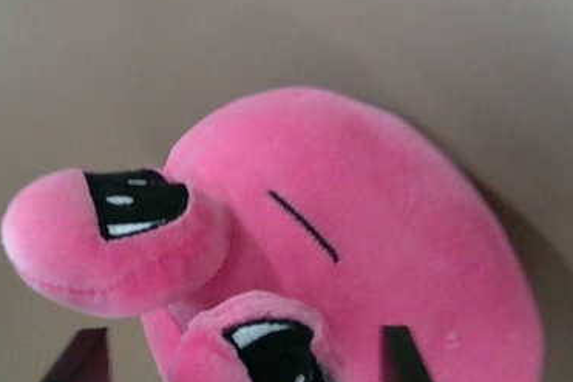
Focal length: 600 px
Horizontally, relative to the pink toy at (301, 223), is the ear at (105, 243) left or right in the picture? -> Left
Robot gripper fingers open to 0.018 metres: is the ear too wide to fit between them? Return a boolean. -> True
